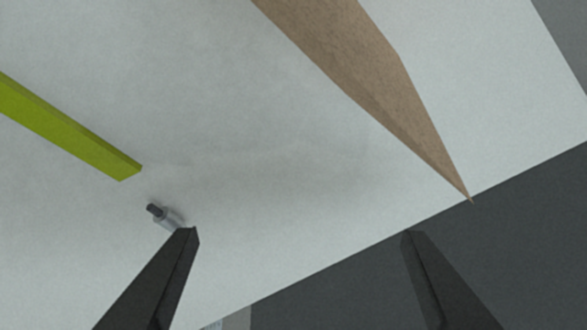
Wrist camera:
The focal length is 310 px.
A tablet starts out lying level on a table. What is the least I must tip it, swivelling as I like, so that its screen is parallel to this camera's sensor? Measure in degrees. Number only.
49

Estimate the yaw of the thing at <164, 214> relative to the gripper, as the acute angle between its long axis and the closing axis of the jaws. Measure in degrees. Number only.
68

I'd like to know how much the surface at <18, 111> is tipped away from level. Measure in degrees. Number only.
0

